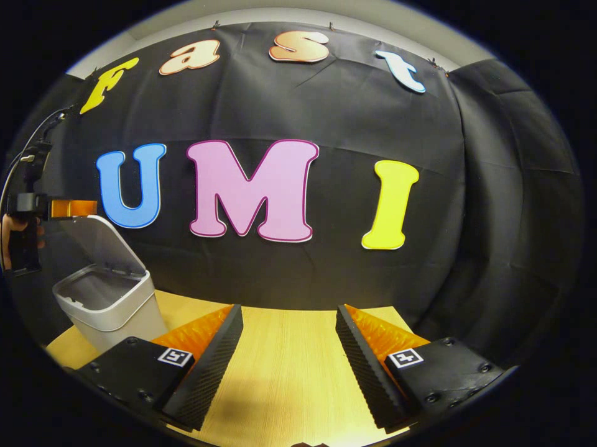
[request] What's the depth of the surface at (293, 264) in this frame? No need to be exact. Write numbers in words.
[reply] five hundred eighty-five millimetres
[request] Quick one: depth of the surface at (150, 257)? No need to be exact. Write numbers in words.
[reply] five hundred fifty-one millimetres
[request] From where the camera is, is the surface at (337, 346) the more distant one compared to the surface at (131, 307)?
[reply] yep
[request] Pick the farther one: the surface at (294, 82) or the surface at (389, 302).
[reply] the surface at (389, 302)
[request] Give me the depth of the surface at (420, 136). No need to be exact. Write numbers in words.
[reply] five hundred thirty millimetres
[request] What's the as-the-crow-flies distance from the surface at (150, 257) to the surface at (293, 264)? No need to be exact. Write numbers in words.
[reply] five hundred twelve millimetres
